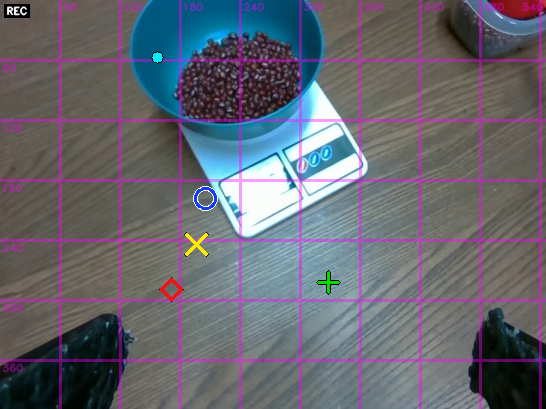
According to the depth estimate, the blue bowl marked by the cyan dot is 36cm from the camera.
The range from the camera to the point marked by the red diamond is 36cm.
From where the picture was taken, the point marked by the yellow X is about 38cm away.
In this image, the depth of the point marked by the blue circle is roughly 39cm.
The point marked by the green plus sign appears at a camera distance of 36cm.
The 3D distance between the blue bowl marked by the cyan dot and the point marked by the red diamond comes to 22cm.
